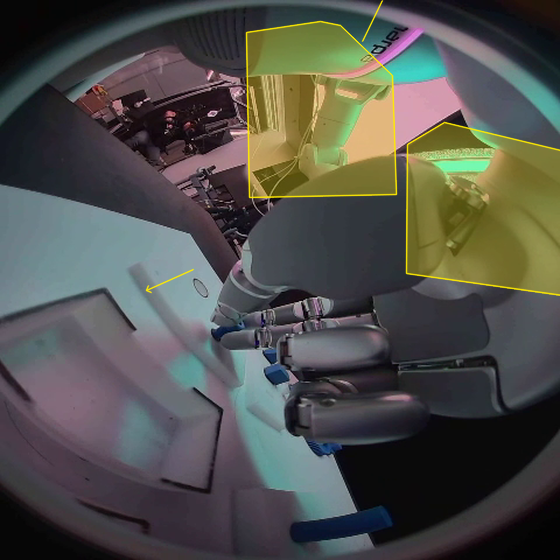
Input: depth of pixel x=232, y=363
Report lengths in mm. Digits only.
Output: 123
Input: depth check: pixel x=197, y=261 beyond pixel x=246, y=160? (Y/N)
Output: N.
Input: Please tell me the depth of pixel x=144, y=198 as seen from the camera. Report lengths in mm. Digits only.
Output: 149
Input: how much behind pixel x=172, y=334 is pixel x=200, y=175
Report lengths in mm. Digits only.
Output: 1091
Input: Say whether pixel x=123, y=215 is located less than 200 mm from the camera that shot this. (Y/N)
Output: Y.
